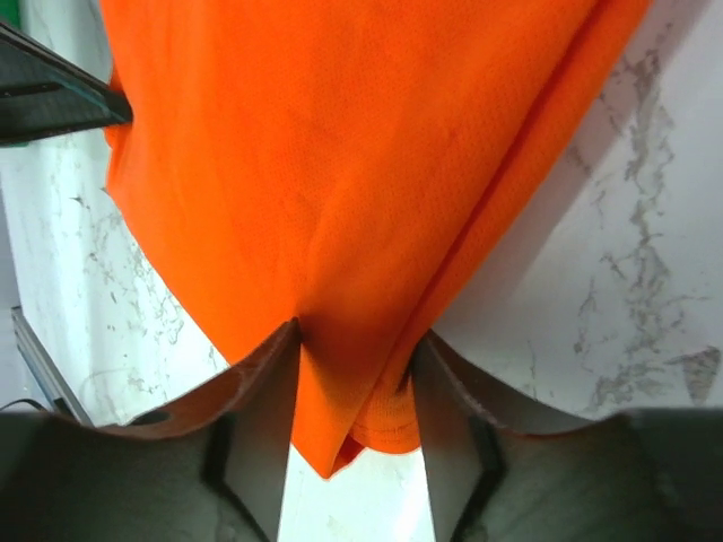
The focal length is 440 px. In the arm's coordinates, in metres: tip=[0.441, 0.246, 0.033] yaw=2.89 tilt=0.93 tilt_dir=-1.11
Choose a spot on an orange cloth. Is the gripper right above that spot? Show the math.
Orange cloth: at (324, 160)
Spot straight below the gripper: (355, 332)
Error right in the picture ≈ -0.020 m
Error up in the picture ≈ 0.057 m
Picture right, in the arm's axes = (cos(yaw), sin(yaw)) = (cos(2.89), sin(2.89)) = (-0.969, 0.249)
Picture up, in the arm's axes = (-sin(yaw), cos(yaw)) = (-0.249, -0.969)
Move = error right × picture right + error up × picture up = -0.020 × (-0.969, 0.249) + 0.057 × (-0.249, -0.969) = (0.005, -0.060) m
New position = tip + move = (0.441, 0.246) + (0.005, -0.060) = (0.446, 0.186) m
Distance to move = √(0.005² + (-0.060)²) = 0.060 m
Lined up (within 0.02 m)? 0.060 ≥ 0.02, so no
